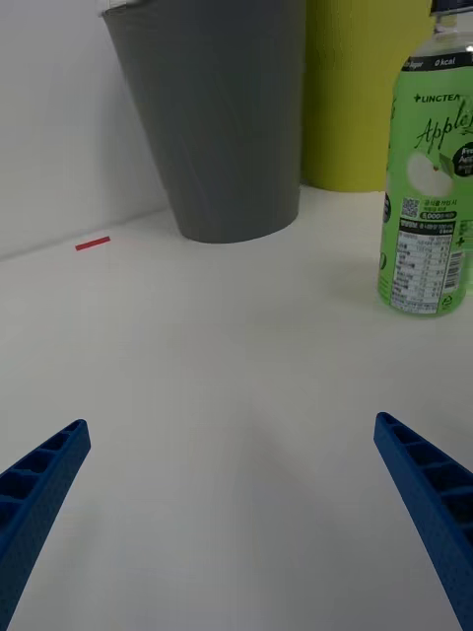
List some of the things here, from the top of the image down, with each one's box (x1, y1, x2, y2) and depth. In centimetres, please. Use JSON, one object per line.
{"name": "yellow container", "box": [303, 0, 433, 191], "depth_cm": 40.8}
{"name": "gray bin", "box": [103, 0, 305, 243], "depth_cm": 34.1}
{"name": "green bottle", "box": [378, 0, 473, 316], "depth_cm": 24.9}
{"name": "red tape strip", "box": [75, 237, 110, 251], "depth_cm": 51.6}

